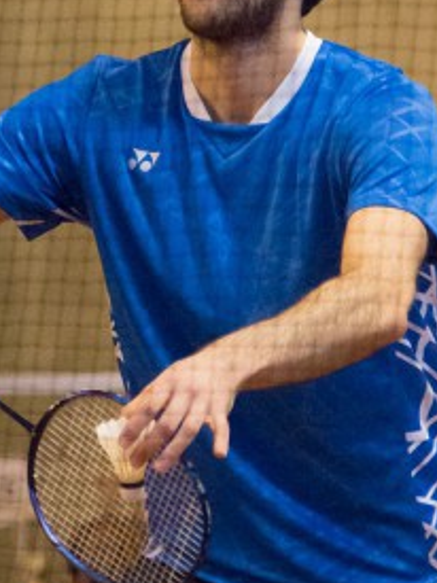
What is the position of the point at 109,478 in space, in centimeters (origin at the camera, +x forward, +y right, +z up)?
(642, -17, -29)

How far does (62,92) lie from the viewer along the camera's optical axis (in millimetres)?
6666

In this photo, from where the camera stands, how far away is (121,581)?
622 centimetres

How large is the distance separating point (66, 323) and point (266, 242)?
9.73 m

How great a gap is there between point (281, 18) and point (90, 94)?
0.36 m

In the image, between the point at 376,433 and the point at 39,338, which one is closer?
the point at 376,433

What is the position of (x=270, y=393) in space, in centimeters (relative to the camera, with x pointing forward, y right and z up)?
(624, 8, -15)

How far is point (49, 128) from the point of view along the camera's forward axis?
21.7ft

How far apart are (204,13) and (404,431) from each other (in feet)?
2.44

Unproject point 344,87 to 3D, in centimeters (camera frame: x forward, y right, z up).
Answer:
(631, 19, 31)

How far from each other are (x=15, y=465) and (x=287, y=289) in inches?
370

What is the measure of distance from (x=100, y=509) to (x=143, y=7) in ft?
32.3

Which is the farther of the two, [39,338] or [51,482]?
[39,338]

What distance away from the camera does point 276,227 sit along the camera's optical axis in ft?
20.5

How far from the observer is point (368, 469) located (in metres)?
6.19

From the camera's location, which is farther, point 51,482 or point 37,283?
point 37,283

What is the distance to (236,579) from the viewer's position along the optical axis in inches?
242

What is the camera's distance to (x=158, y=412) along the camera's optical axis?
215 inches

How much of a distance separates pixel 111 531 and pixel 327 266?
528mm

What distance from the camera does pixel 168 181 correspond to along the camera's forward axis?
6.34m

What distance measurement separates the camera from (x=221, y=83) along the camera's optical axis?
254 inches
